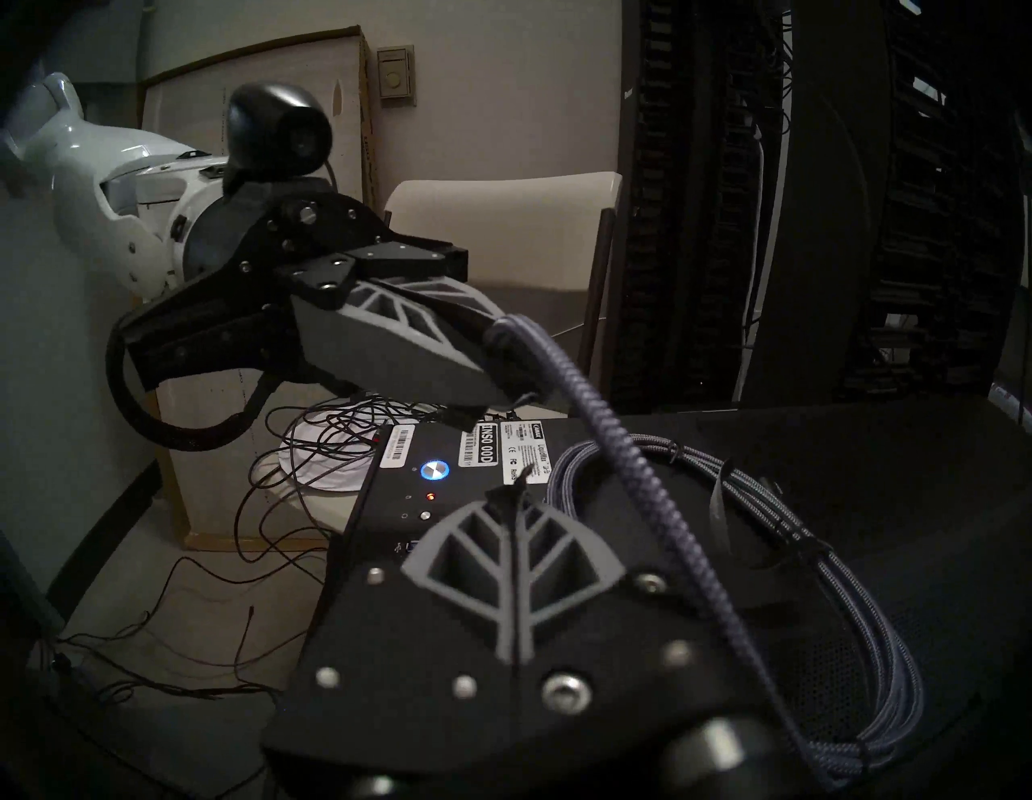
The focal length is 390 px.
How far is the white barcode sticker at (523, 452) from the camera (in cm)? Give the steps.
Physical size ≈ 3.1 cm
Endpoints: (501, 453), (547, 451)
Size in pixels = √((547 − 501)² + (453 − 451)²) = 46 px
Distance = focal length × physical size / size in pixels = 390 × 3.1 / 46 = 26.3 cm
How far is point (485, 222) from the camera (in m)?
0.74
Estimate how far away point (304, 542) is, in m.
1.00
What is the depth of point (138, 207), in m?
0.18
